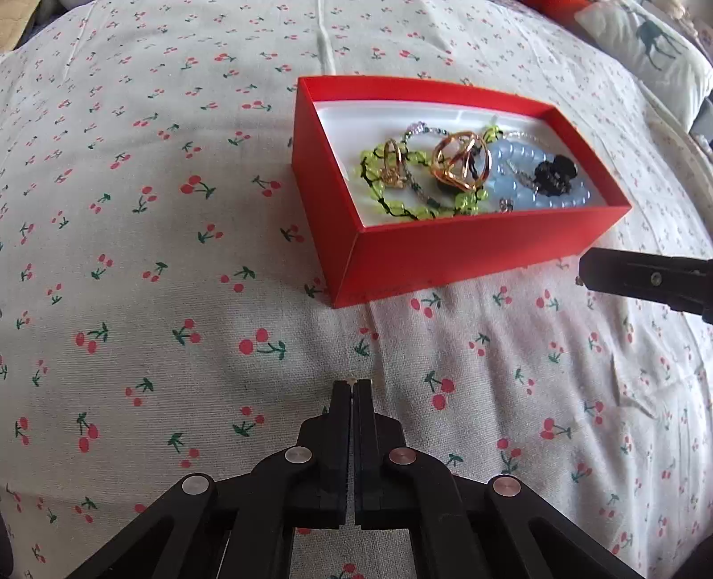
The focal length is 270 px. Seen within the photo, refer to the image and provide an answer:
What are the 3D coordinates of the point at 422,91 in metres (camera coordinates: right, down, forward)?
(0.035, -0.112, 0.148)

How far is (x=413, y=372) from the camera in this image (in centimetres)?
13.8

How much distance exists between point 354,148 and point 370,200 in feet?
0.103

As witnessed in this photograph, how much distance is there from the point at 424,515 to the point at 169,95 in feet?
0.902

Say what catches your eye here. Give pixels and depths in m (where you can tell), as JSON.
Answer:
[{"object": "green bead bracelet", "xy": [392, 206]}, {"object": "pale blue bead bracelet", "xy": [526, 156]}, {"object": "red box", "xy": [446, 249], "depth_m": 0.123}, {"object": "cherry-print bedspread", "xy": [156, 223], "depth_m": 0.137}, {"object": "black ornament", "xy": [555, 176], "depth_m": 0.150}]

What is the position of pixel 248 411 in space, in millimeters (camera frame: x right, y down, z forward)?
(-43, 44, 118)

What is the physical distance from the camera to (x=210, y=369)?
0.121m

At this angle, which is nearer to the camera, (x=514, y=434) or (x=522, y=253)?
(x=514, y=434)

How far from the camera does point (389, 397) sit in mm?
131

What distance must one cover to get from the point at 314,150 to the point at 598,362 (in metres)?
0.192

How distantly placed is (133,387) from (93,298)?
0.161 feet

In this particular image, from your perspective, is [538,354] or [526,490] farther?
[538,354]

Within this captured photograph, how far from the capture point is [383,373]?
13.5cm

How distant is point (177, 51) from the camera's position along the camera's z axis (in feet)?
0.654

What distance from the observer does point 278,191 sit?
0.159 metres

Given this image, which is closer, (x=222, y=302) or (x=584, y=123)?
(x=222, y=302)

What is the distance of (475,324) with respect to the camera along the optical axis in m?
0.155

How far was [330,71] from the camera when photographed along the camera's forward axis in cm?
20.8
